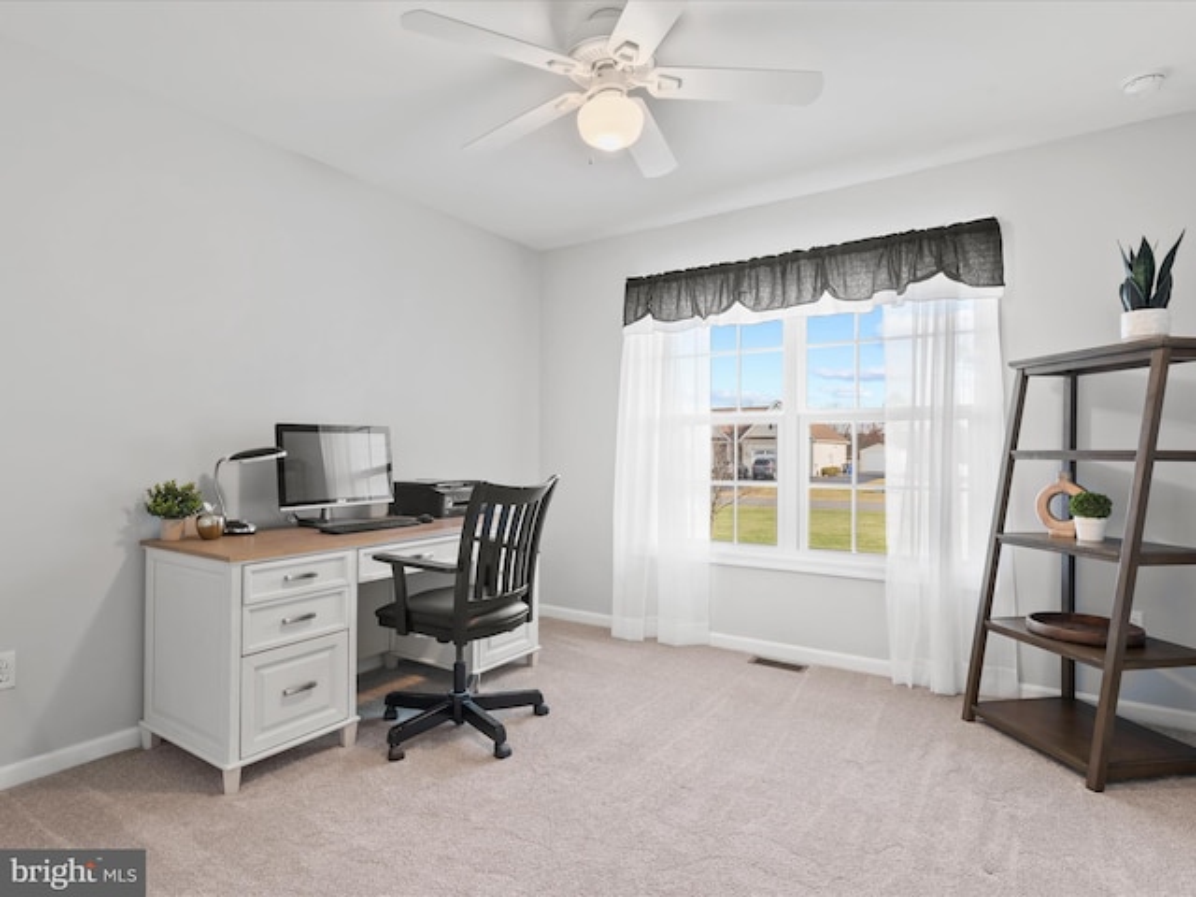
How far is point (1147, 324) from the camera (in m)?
2.365
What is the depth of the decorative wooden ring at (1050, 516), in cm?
265.2
